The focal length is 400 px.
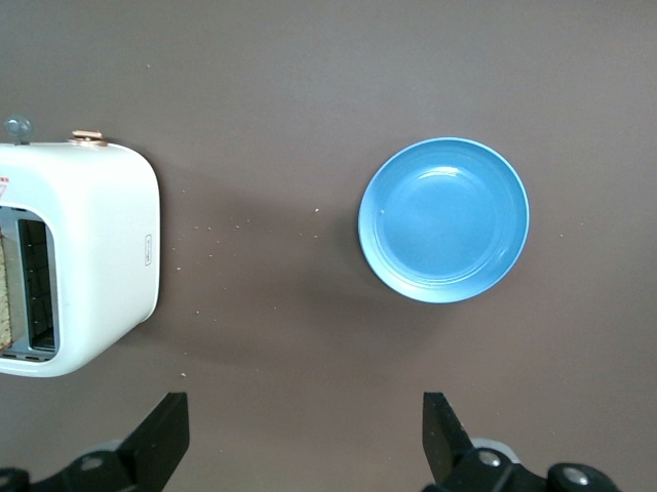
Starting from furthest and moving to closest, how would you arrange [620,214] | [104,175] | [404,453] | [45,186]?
[404,453], [620,214], [104,175], [45,186]

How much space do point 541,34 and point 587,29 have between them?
4.9 centimetres

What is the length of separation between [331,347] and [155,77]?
403 mm

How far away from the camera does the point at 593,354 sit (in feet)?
1.730

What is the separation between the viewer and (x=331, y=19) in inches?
17.40

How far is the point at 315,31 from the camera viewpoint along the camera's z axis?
0.445 metres

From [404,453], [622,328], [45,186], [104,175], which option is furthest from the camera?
[404,453]

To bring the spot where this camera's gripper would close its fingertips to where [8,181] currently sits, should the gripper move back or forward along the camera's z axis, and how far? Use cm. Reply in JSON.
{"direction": "forward", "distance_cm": 17.1}

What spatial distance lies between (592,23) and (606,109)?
9.4 cm

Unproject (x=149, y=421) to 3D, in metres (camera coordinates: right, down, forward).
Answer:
(-0.058, 0.055, 0.126)

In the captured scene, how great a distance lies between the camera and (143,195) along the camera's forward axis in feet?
1.470

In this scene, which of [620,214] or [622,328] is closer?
[620,214]

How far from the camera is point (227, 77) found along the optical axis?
18.17 inches

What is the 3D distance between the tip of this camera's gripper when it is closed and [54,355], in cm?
33.5

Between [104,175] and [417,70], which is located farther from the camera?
[417,70]

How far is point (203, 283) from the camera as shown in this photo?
20.73 inches

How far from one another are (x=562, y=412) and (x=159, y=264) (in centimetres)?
58.7

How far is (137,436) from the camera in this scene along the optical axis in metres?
0.117

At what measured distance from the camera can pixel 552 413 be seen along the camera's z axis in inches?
21.73

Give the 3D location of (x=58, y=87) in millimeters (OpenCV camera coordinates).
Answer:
(-329, -195, 473)

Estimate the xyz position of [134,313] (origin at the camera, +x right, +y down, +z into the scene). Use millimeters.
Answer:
(-232, 74, 465)

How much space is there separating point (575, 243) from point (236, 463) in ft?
1.860

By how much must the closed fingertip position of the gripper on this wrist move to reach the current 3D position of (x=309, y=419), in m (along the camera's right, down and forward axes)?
(-0.022, 0.183, 0.407)

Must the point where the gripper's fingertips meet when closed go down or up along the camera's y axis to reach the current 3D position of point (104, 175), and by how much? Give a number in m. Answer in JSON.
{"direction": "up", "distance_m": 0.135}

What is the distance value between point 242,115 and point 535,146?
0.348 metres

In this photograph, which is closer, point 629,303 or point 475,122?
point 475,122

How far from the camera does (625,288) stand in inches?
19.80
